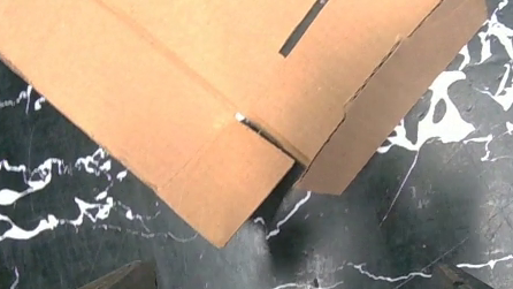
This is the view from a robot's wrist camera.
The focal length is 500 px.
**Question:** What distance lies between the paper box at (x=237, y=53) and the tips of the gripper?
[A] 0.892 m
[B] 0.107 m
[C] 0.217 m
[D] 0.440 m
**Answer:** B

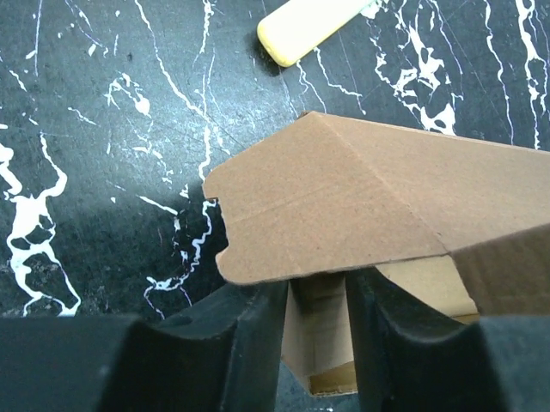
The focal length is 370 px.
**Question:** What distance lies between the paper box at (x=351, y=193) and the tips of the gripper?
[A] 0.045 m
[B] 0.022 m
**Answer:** A

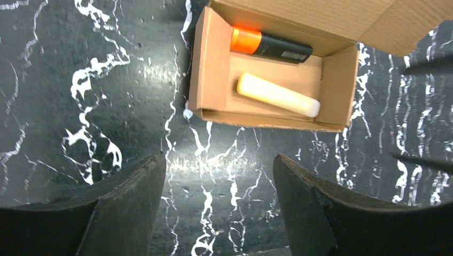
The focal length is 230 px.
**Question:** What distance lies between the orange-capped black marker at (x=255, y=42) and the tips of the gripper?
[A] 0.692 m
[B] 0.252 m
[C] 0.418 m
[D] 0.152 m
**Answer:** D

